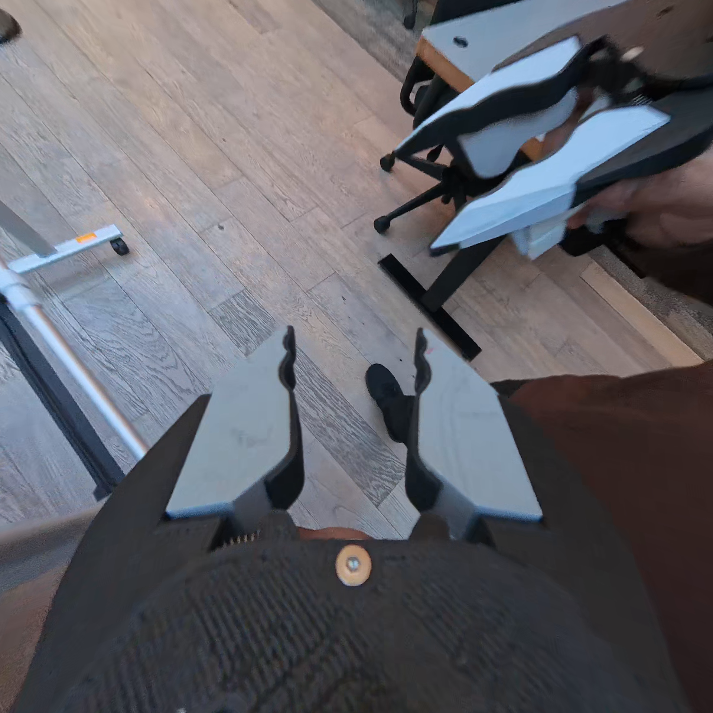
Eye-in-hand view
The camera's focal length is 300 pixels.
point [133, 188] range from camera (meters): 1.179
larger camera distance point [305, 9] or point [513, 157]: point [305, 9]
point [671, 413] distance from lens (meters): 0.183
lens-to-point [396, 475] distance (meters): 1.036
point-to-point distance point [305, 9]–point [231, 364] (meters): 2.222
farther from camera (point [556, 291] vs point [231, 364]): point [556, 291]
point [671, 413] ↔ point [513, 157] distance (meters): 0.191
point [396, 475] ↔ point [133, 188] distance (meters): 1.487
